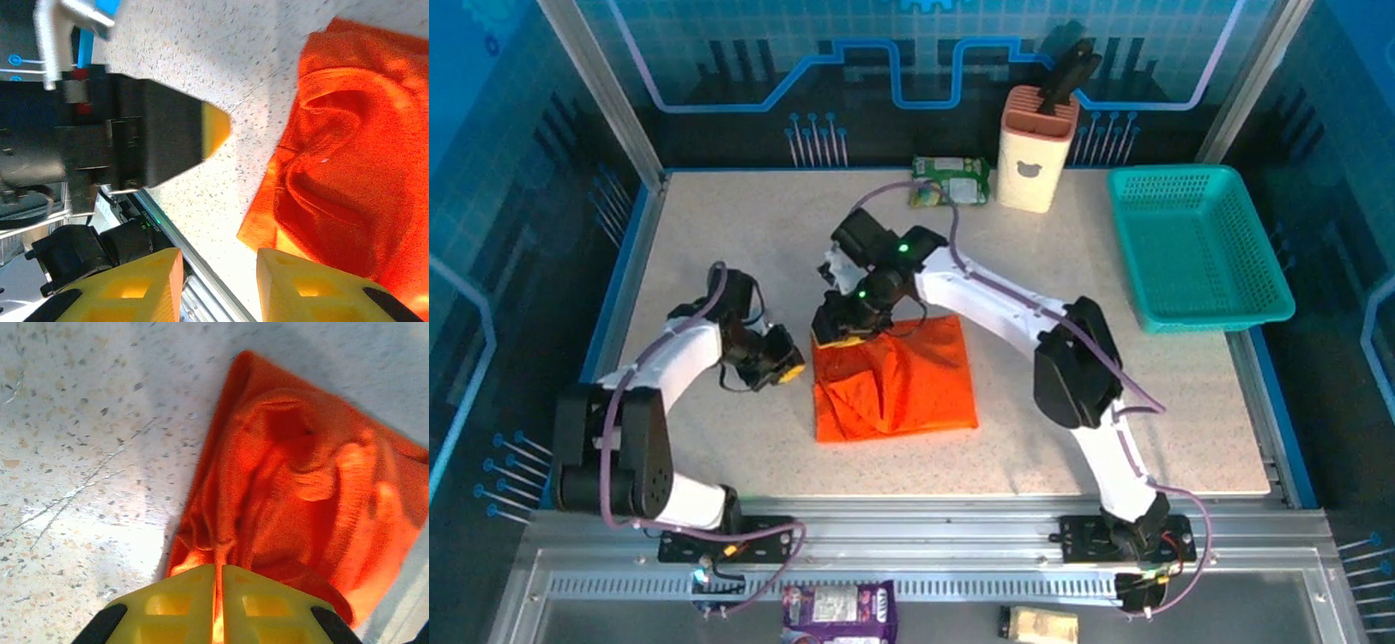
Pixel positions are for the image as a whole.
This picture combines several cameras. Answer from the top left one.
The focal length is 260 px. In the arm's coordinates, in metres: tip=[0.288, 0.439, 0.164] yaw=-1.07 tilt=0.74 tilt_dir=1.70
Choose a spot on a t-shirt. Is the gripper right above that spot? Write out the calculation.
T-shirt: at (362, 154)
Where the gripper would land: (333, 182)
Offset right in the picture ≈ 0.016 m
Offset up in the picture ≈ 0.022 m
Picture right, in the arm's axes = (cos(yaw), sin(yaw)) = (cos(-1.07), sin(-1.07)) = (0.480, -0.877)
Picture up, in the arm's axes = (-sin(yaw), cos(yaw)) = (0.877, 0.480)
Move = offset right × picture right + offset up × picture up = 0.016 × (0.480, -0.877) + 0.022 × (0.877, 0.480) = (0.027, -0.003) m
Goal = tip + move = (0.288, 0.439) + (0.027, -0.003) = (0.315, 0.436) m
Distance to move = √(0.027² + (-0.003)²) = 0.027 m
Lined up (within 0.02 m)? 0.027 ≥ 0.02, so no
